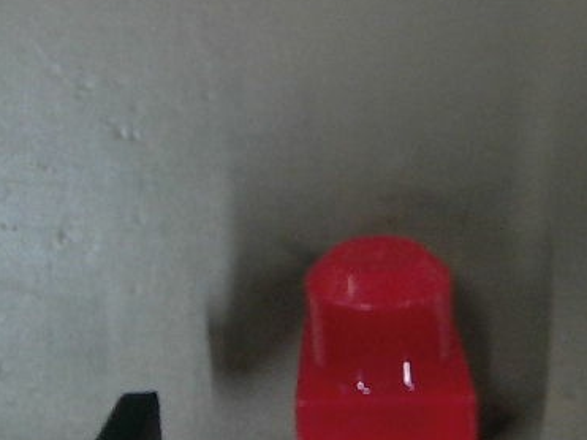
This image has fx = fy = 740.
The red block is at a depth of 127 mm.
